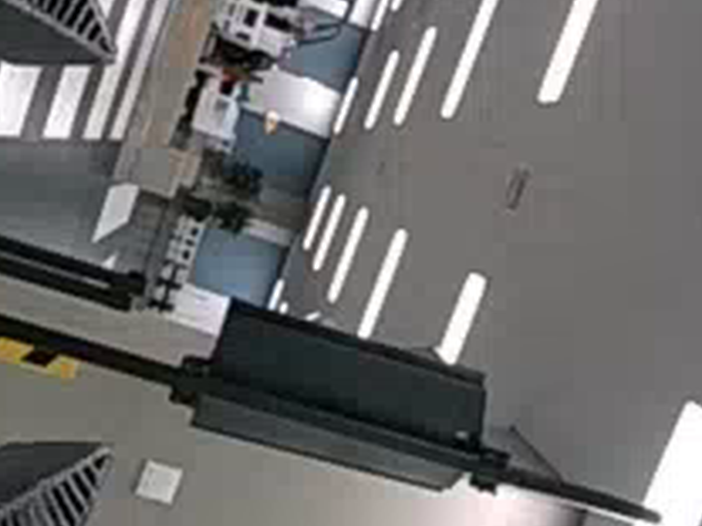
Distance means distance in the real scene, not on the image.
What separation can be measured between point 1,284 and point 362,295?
4.433 metres

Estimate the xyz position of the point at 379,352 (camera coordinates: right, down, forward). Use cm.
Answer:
(7.2, 22.1, 181.1)

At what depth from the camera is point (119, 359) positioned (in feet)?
5.356

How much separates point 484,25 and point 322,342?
4.969 meters

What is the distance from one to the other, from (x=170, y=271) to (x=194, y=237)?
1.532 ft

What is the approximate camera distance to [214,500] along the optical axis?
7.903 ft

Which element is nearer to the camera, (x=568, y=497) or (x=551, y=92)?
(x=568, y=497)

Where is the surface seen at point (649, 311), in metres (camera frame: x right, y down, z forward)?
(1.108, 0.182, 2.678)

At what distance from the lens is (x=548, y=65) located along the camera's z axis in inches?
174.00

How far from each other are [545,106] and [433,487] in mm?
3021

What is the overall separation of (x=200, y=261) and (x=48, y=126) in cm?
476.4

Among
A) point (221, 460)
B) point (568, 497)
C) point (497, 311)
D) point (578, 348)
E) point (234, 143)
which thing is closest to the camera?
point (568, 497)

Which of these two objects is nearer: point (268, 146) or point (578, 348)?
point (578, 348)

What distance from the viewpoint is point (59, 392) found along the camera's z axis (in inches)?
90.22

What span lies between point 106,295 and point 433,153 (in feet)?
14.333

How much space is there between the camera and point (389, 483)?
248.1 centimetres

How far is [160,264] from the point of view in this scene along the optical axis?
8.319m

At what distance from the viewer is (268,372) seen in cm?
171.5

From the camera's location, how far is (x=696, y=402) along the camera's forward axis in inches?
89.92

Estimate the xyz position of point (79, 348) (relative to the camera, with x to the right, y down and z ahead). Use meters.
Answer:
(-0.600, 0.191, 1.635)

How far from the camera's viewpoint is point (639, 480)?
2.431m

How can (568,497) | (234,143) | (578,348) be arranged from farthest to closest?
(234,143) > (578,348) > (568,497)

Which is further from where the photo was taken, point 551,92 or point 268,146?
point 268,146
